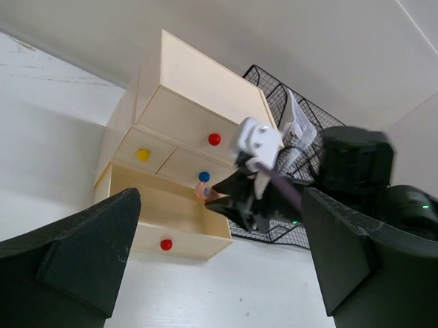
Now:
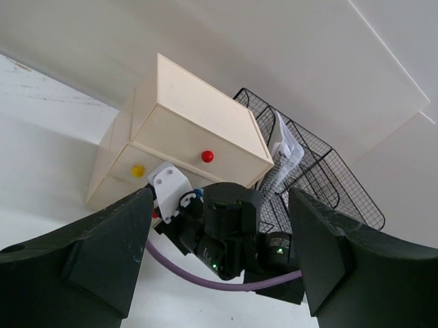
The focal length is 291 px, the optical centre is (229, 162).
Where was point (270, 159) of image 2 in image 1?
[280, 141]
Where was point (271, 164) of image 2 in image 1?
[281, 146]
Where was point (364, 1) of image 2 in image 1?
out of view
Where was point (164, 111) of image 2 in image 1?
[168, 92]
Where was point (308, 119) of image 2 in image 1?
[322, 96]
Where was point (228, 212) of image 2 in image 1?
moved
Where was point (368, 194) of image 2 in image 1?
hidden
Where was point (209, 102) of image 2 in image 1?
[216, 81]
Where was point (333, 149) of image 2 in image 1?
hidden
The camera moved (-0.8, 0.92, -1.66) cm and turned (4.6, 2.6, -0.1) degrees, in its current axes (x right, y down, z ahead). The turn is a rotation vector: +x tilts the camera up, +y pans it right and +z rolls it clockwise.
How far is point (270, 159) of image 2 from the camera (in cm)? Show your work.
In image 1: (280, 141)
Lens distortion: small
Without the rotation = (280, 141) rotated by (-4.6, -2.6, 0.1) degrees = (266, 165)
Parallax in y = 165 - 159 = 6 px, too small to triangulate
Depth by eye ≈ 50.3 cm
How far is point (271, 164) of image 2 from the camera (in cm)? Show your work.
In image 1: (281, 146)
Lens distortion: small
Without the rotation = (281, 146) rotated by (-4.6, -2.6, 0.1) degrees = (267, 169)
Parallax in y = 169 - 164 = 5 px, too small to triangulate
Depth by eye ≈ 50.0 cm
